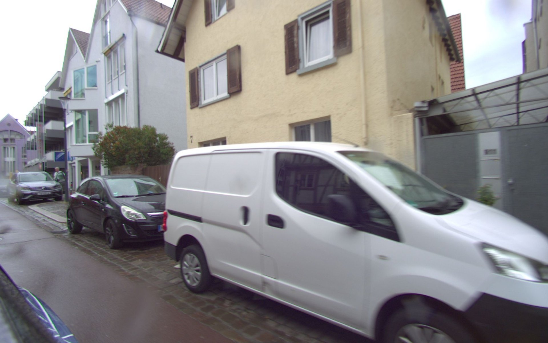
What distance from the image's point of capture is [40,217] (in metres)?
10.1

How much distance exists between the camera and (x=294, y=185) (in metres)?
2.57

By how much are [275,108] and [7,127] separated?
70528mm

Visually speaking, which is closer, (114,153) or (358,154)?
(358,154)

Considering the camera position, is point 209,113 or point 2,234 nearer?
point 2,234

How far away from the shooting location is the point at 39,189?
47.6 ft

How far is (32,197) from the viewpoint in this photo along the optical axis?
14.2m

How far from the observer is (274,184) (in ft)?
8.90

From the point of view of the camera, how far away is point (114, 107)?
67.8 feet

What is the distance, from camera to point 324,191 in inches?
114

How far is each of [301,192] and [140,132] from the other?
14.6 m

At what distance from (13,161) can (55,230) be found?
217 feet

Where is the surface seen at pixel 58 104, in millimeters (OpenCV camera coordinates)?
(-25133, -7663, 33834)

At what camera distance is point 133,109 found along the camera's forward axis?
60.6 ft

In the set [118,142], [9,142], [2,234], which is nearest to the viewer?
[2,234]

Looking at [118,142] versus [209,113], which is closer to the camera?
[209,113]

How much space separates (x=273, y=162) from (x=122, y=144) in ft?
48.3

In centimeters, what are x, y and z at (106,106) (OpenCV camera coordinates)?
(-1243, -473, 2163)

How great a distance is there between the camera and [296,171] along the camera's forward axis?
97.2 inches

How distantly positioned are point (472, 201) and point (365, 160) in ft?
3.26

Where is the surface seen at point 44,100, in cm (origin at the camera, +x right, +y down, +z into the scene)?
(-2801, -847, 3547)

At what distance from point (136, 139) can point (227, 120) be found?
26.0 ft

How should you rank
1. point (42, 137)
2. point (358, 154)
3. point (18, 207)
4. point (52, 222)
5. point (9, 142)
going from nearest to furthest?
point (358, 154) < point (52, 222) < point (18, 207) < point (42, 137) < point (9, 142)
